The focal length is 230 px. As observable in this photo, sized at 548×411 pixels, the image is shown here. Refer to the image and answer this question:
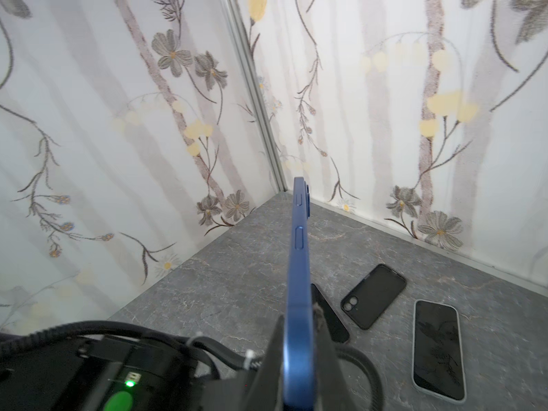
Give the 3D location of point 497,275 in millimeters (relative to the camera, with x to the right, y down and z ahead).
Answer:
(470, 139, 441)

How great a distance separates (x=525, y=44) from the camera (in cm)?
29.4

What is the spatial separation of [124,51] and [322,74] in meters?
0.483

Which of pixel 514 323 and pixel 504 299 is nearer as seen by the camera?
pixel 514 323

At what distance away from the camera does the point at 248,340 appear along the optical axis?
514 mm

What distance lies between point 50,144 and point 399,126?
779mm

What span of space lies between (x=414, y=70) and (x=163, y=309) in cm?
79.3

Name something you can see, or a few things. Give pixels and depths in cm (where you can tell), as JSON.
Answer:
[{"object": "light-rimmed phone", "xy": [437, 348], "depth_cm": 37.6}, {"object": "blue phone", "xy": [298, 256]}]

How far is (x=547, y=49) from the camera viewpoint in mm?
279

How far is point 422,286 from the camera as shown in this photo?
47.6 cm

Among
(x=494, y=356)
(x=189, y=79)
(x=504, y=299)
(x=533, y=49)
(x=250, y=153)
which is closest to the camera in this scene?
(x=533, y=49)

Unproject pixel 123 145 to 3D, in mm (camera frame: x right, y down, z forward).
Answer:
(-381, -148, 643)

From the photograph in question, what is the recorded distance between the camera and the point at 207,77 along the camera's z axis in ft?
2.336

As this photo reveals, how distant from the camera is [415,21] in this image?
381 millimetres

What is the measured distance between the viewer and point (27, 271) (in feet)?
2.003

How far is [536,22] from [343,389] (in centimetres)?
50.1

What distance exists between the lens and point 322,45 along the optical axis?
0.541 meters
